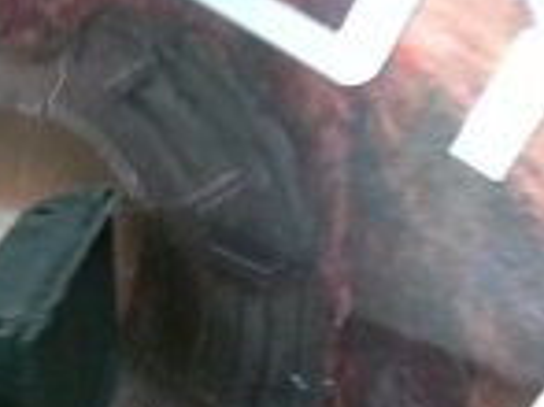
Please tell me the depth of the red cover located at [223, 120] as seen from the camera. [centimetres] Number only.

8.5

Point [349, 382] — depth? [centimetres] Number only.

8.5

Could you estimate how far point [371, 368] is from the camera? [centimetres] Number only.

8.3

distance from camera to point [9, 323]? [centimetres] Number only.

6.8

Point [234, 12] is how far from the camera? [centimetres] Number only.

8.2

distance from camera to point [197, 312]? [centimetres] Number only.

9.0

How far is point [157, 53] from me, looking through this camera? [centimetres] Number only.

8.6

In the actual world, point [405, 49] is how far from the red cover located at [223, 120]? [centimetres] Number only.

2.1

